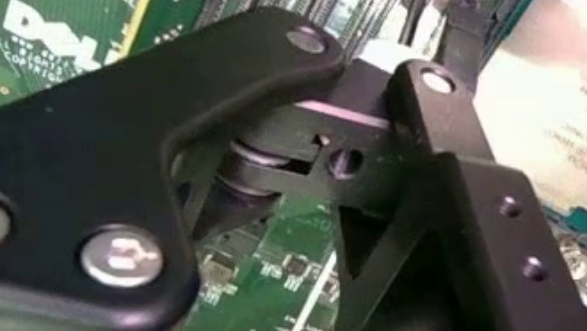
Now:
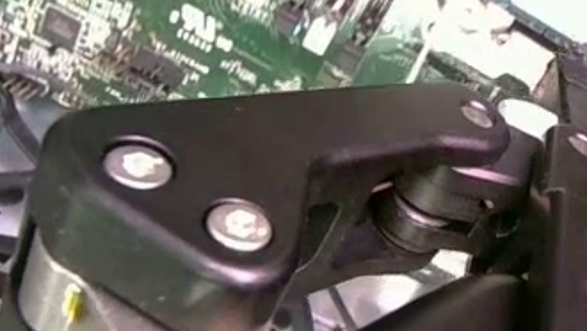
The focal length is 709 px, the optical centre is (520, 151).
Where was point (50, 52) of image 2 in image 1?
out of view
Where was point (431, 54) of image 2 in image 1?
hidden
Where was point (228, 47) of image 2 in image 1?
hidden
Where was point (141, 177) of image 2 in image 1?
on the gripper
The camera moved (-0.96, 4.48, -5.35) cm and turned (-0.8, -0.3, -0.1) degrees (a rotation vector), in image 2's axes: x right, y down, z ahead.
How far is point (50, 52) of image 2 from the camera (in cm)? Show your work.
Same point in image 1: out of view, so can't triangulate
Depth by eye ~ 23.0 cm
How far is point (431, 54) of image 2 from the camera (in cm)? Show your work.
Same point in image 1: hidden, so can't triangulate
Depth by eye ~ 22.7 cm
